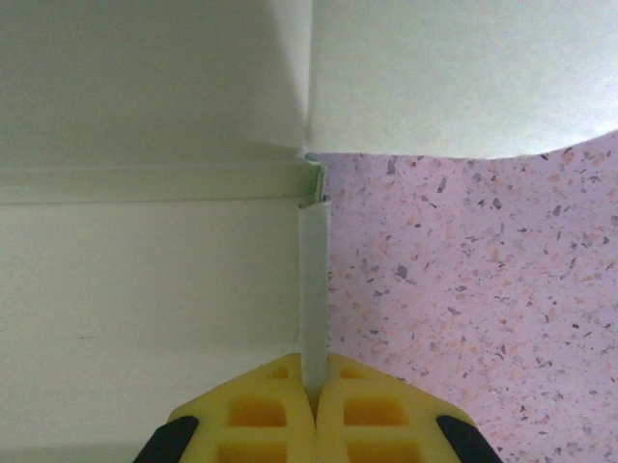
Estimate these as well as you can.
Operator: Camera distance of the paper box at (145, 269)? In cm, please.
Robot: around 10.9 centimeters
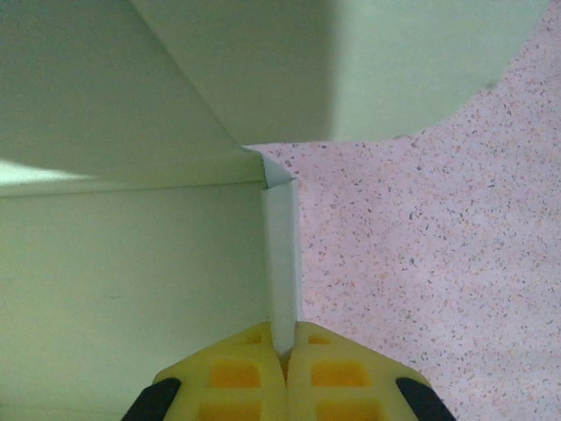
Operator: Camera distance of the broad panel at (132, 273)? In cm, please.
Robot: around 11.1 centimeters
